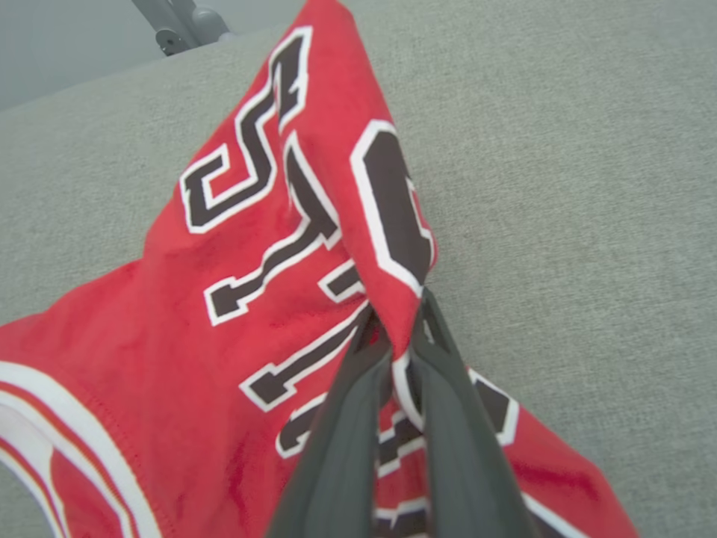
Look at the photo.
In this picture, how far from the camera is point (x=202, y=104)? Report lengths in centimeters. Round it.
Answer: 24cm
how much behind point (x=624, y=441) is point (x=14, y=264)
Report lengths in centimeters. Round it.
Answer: 9cm
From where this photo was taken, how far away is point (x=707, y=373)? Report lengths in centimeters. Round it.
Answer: 13cm
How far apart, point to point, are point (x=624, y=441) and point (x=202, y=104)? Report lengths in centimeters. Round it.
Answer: 29cm
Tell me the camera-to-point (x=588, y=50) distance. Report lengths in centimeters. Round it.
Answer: 21cm
